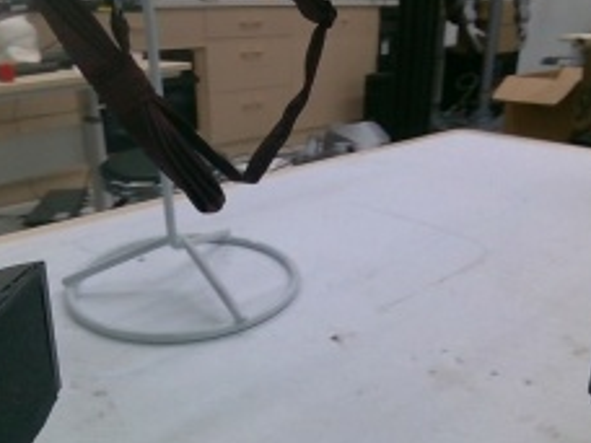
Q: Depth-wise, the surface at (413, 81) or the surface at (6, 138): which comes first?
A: the surface at (6, 138)
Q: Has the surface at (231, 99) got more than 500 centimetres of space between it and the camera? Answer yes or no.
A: no
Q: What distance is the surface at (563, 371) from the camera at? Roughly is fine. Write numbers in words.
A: twenty-six centimetres
